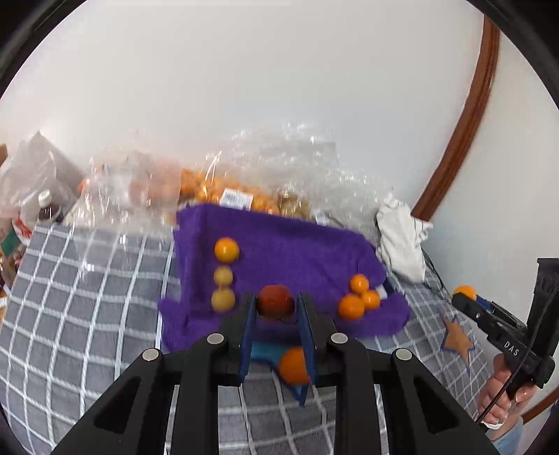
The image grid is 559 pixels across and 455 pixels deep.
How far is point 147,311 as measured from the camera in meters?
0.201

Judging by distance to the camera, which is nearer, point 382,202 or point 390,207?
point 382,202

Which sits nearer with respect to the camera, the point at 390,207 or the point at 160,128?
the point at 160,128

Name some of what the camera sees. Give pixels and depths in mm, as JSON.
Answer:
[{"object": "red fruit", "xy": [275, 300], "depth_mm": 117}]

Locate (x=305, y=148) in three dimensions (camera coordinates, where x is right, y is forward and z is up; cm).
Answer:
(6.6, 44.4, 20.9)

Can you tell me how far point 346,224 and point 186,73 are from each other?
48.0cm

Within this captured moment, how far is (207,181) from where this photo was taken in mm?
384

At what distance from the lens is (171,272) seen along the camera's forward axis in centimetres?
25.1

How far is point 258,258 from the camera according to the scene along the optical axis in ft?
1.065

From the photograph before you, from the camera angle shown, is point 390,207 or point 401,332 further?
point 390,207

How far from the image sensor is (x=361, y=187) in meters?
0.482

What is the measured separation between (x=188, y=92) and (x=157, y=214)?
0.255m

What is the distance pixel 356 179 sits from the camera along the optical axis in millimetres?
469

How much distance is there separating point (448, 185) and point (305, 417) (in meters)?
0.783

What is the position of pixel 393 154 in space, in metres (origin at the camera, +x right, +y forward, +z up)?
(0.339, 0.511, 0.254)

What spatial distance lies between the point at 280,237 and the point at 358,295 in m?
0.167

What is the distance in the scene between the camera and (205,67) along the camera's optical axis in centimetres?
29.4

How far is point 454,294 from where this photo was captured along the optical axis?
170 mm
